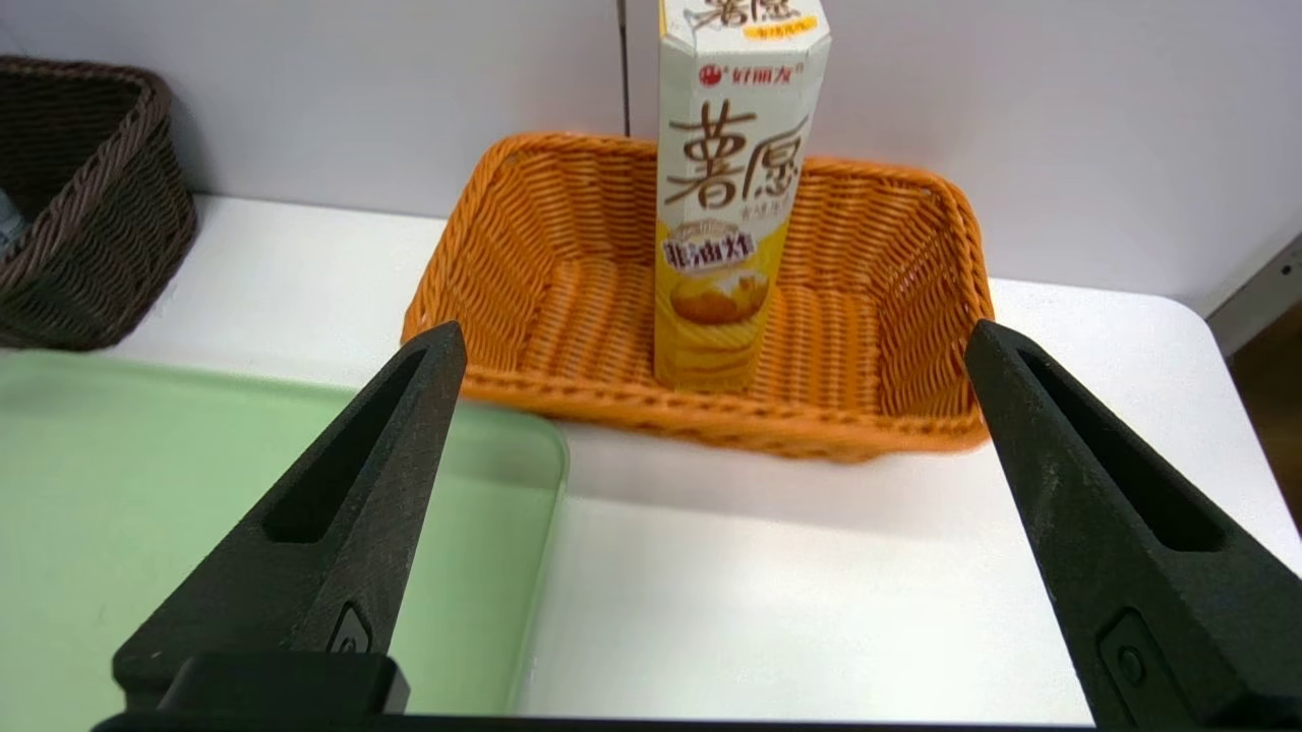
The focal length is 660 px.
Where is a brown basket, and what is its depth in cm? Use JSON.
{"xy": [93, 184], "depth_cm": 38.5}
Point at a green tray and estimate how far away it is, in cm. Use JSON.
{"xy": [115, 425], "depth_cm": 40.1}
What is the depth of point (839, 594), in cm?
34.5
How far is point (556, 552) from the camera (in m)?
0.358
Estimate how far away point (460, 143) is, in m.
0.449
